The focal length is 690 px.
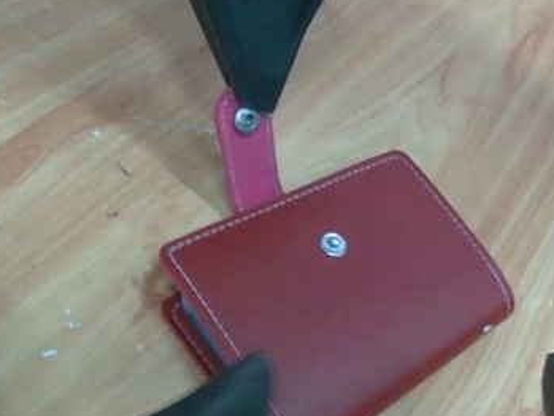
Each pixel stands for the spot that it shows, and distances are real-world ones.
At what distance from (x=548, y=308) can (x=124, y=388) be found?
16.5 centimetres

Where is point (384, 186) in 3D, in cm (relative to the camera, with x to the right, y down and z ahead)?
(4.0, -0.8, 25.3)

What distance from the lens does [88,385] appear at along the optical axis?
8.30 inches

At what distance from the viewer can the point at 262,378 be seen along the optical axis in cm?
14.4

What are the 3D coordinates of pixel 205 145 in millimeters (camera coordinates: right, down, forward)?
(-25, -23, 269)

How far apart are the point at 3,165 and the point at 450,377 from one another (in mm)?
166

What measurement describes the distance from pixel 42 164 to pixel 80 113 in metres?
0.03

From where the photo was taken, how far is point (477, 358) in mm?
245

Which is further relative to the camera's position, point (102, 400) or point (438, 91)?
point (438, 91)

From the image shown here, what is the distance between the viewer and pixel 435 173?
291 mm

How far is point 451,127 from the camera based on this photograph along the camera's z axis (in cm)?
30.8

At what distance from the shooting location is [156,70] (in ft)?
0.93

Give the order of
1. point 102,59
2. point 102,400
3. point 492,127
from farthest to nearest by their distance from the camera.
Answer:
1. point 492,127
2. point 102,59
3. point 102,400

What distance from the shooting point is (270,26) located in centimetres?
22.6

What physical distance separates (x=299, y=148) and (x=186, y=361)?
100 mm

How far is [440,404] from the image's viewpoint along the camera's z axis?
232 millimetres

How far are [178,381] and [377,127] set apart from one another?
13.9 cm

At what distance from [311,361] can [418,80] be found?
0.16 metres

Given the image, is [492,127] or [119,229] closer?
[119,229]

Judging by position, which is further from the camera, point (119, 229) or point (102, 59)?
point (102, 59)

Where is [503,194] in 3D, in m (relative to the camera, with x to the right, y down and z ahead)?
(0.100, -0.007, 0.294)

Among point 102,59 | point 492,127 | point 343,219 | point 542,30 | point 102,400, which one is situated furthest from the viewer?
point 542,30

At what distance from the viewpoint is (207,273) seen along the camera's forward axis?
0.22 meters
